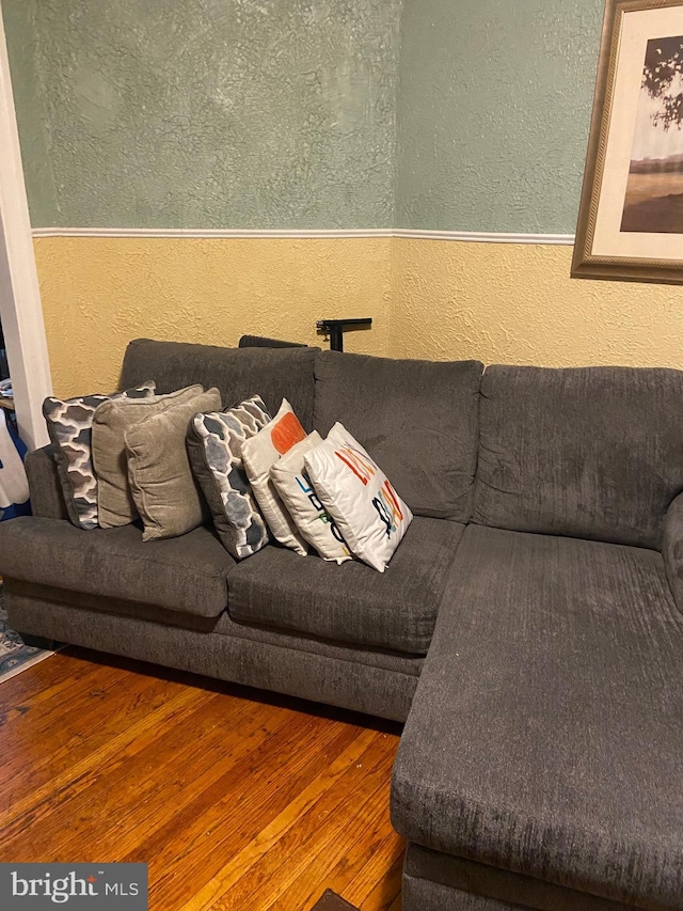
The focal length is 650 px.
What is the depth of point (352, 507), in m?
1.747
